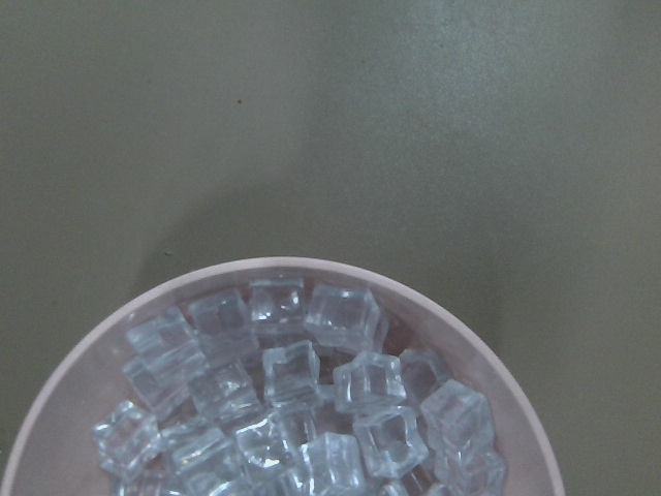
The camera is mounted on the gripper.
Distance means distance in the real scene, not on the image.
| Euclidean the spot at (562, 120)–the spot at (581, 477) | 19.7 centimeters |
| range to the spot at (479, 335) | 26.4 centimeters |
| front-most of the spot at (562, 120), the spot at (128, 456) | the spot at (128, 456) |
